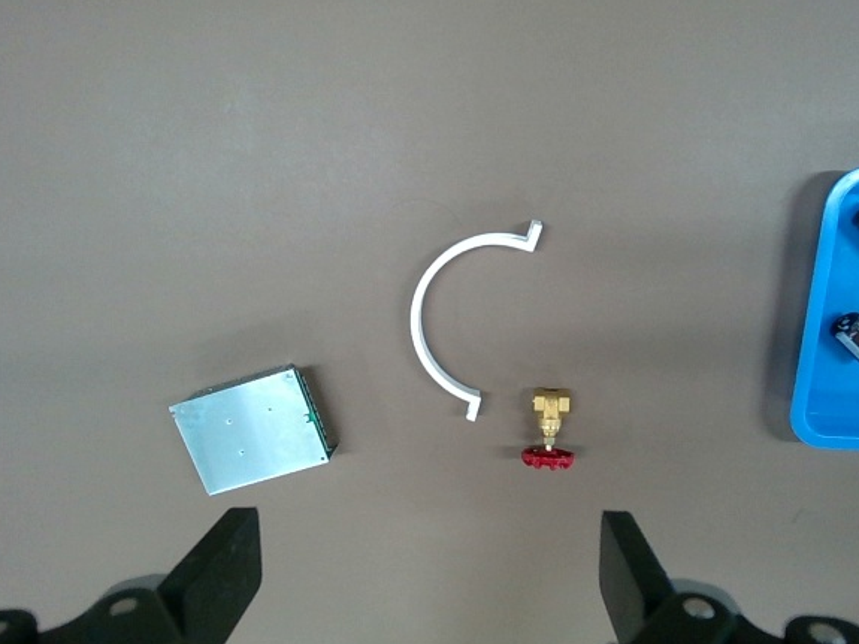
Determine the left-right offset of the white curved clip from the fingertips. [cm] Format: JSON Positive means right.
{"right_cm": 6.4}
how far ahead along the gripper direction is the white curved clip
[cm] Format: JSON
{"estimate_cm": 36.8}
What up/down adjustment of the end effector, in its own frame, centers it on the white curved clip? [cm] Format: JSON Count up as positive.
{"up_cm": 10.3}
